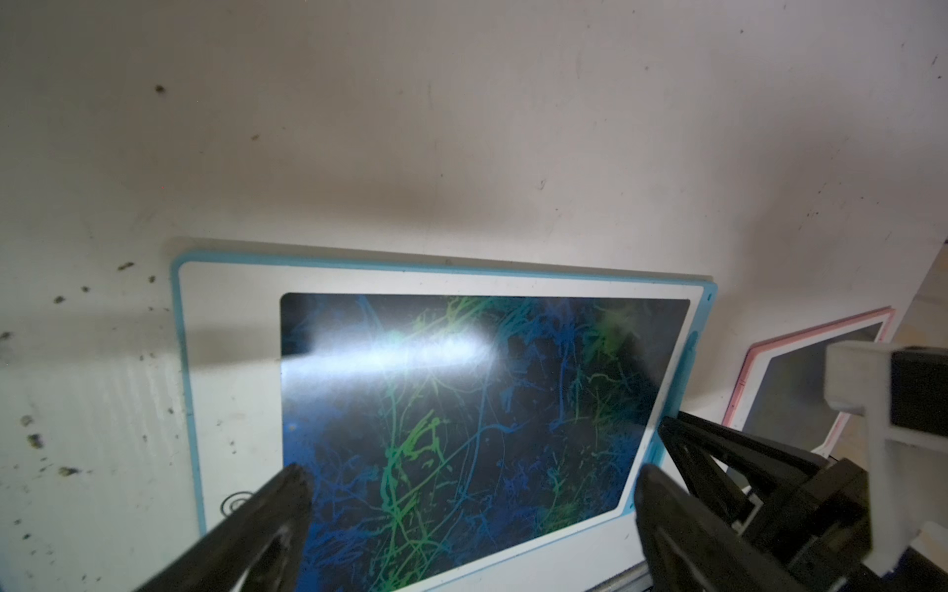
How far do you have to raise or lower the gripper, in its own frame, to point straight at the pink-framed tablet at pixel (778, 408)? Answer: down by 16.7 centimetres
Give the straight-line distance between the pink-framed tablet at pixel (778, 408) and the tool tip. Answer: 41.0 centimetres
